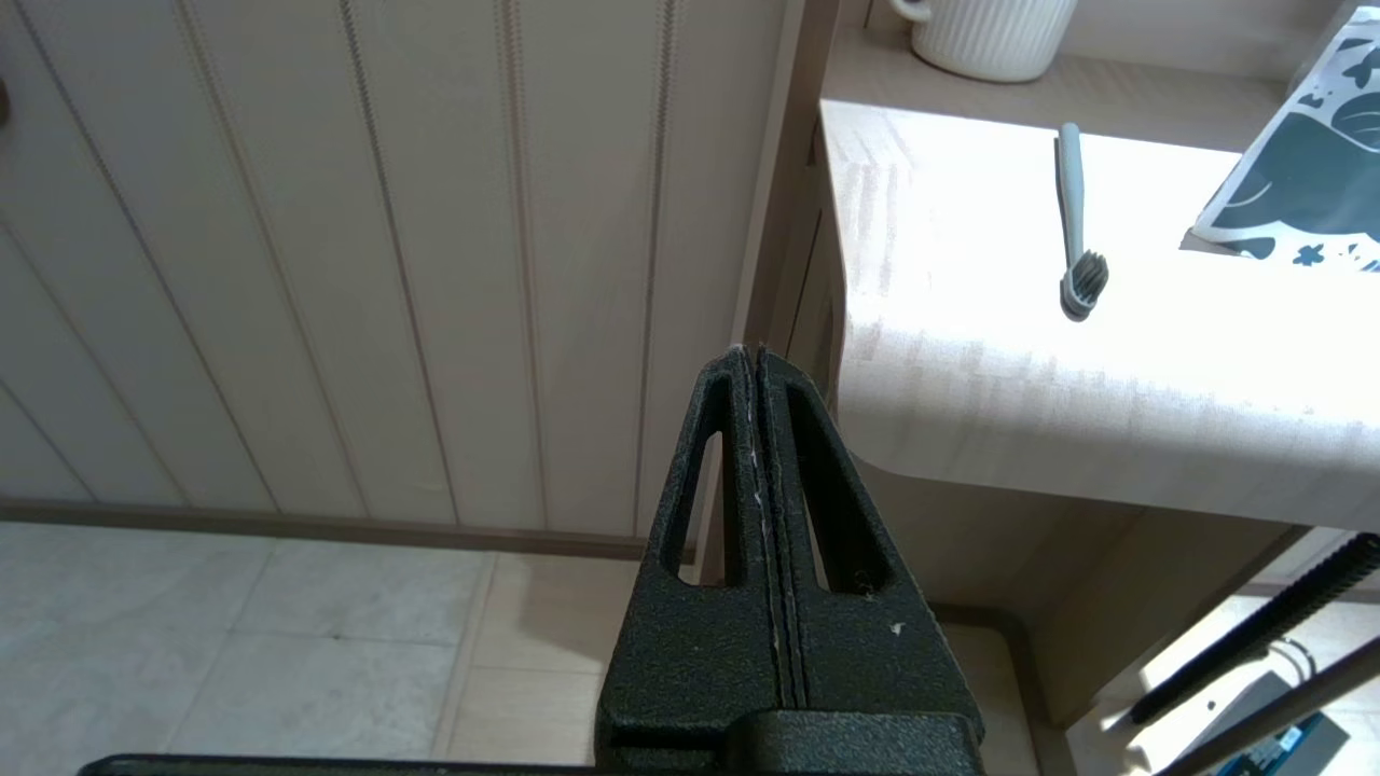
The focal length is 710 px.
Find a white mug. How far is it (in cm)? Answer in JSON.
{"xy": [989, 39], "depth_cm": 42.7}
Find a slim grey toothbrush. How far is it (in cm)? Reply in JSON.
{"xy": [1085, 276], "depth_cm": 26.1}
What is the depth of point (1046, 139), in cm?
37.2
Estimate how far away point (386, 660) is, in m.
0.97
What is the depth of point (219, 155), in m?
0.64
